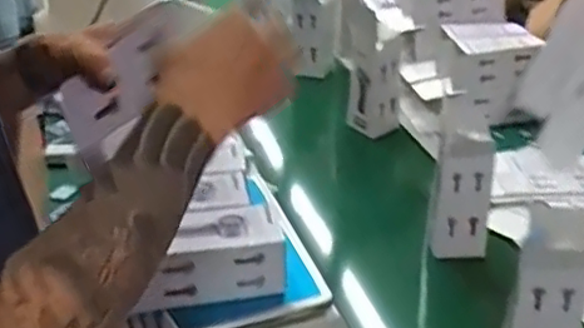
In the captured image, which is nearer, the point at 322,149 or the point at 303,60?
the point at 303,60

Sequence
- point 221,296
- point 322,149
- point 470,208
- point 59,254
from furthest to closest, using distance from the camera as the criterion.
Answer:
1. point 322,149
2. point 470,208
3. point 221,296
4. point 59,254

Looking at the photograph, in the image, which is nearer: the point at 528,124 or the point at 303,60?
the point at 528,124

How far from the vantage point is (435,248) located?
3.366ft

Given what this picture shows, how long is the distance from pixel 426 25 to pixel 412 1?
0.055 m

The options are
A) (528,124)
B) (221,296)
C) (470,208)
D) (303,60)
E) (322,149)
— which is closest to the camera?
(221,296)

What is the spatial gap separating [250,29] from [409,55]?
1043mm

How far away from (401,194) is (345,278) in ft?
0.916

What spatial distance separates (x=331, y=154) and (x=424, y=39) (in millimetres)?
485

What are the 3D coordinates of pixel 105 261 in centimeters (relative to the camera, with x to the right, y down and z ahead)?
(-10.4, 5.4, 41.4)

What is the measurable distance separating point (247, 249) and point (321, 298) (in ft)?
0.318

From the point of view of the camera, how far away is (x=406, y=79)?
1412 mm

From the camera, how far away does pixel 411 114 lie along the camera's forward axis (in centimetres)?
140.3

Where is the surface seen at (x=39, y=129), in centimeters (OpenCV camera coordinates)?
(-47.5, -6.5, 138.5)

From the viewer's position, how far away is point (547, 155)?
120.1 cm

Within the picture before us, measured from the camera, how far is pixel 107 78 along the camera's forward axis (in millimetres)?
629

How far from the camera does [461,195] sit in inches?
38.40

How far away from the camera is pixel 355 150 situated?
185.8 cm

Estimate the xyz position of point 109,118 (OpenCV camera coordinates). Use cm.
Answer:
(-16.4, -4.1, 66.3)

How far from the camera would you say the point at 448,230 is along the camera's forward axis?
3.295ft

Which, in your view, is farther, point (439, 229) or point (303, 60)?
point (303, 60)

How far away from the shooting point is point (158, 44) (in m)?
0.626

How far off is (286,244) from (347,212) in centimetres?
129.9
